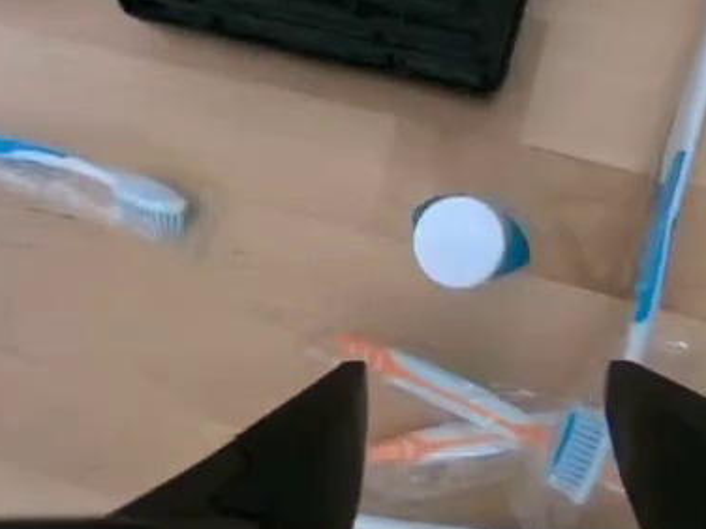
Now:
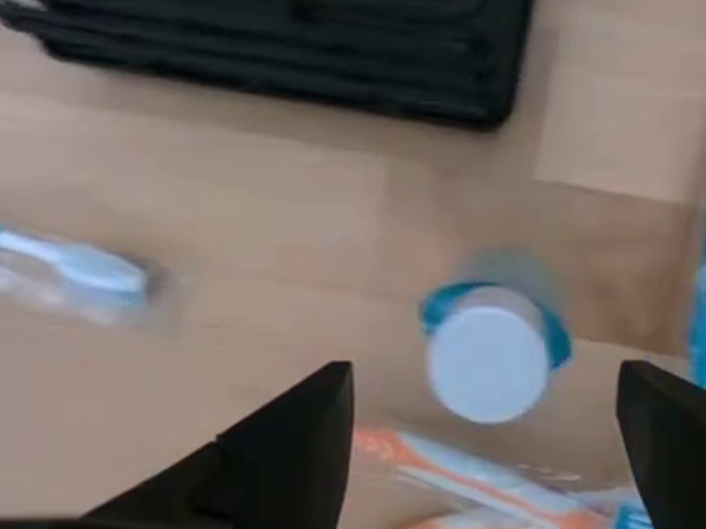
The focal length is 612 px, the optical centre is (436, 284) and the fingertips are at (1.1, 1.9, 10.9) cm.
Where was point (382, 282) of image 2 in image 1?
[385, 222]
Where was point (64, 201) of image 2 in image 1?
[124, 136]
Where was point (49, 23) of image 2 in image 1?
out of view
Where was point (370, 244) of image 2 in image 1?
[377, 188]
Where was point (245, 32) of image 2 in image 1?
[289, 0]
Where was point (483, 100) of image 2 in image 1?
[479, 65]
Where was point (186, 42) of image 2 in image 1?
[240, 2]
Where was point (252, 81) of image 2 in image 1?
[292, 43]
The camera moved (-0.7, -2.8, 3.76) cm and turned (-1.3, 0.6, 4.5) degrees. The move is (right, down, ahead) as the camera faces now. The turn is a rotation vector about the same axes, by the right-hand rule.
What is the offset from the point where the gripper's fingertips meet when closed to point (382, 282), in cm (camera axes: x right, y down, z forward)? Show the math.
Same point in image 1: (385, 222)
Lens distortion: small
With the camera's turn undone = (385, 222) rotated by (1.3, -0.6, -4.5) degrees = (373, 212)
Disparity in y = 212 - 282 = -70 px
Pixels from centre = 212 - 284 = -72 px
Depth = (focal length * move down - pixels from centre * move ahead) / disparity = (612 * (-2.8) - (-72) * 3.76) / (-70) = (-1713.6 - (-270.72)) / (-70) = -1442.88 / (-70) = 20.6 cm
Right of the camera = (x - centre x) * depth / focal length = (382 - 436) * 20.6 / 612 = -1.8 cm
Down from the camera = (y - centre y) * depth / focal length = (282 - 284) * 20.6 / 612 = -0.1 cm
Offset = (right, down, depth) - fingertips = (-1.8, -0.1, 20.6) - (1.1, 1.9, 10.9) = (-2.9, -2.0, 9.7) cm
Is that point where the fingertips would close? no
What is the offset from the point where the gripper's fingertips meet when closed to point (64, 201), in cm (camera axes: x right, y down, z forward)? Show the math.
Same point in image 1: (124, 136)
Lens distortion: small
With the camera's turn undone = (124, 136) rotated by (1.3, -0.6, -4.5) degrees = (103, 146)
Disparity in y = 146 - 201 = -55 px
Pixels from centre = 146 - 284 = -138 px
Depth = (focal length * move down - pixels from centre * move ahead) / disparity = (612 * (-2.8) - (-138) * 3.76) / (-55) = (-1713.6 - (-518.88)) / (-55) = -1194.72 / (-55) = 21.7 cm
Right of the camera: about -13.4 cm
Down from the camera: about -3.0 cm
Offset = (right, down, depth) - fingertips = (-13.4, -3.0, 21.7) - (1.1, 1.9, 10.9) = (-14.5, -4.9, 10.8) cm
Is that point where the fingertips would close? no
